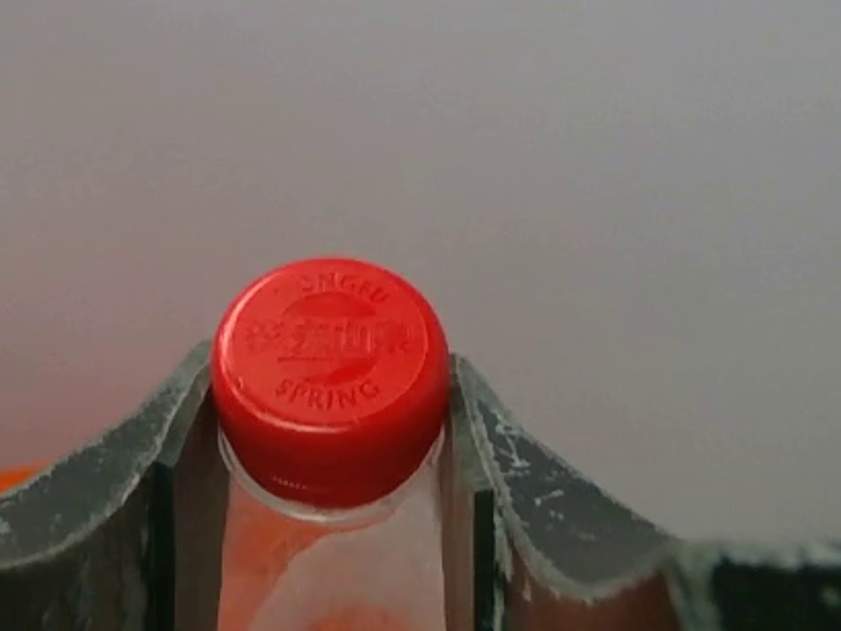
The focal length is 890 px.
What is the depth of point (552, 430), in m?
0.585
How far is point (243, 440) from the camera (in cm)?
10.9
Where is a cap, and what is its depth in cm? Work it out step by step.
Location: (332, 356)
Endpoints: (212, 383), (447, 383)
Apparent size = 447 - 212 = 235 px
True size ≈ 3.0 cm
Distance = focal length · true size / apparent size = 890 · 3.0 / 235 = 11.4 cm
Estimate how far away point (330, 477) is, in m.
0.091
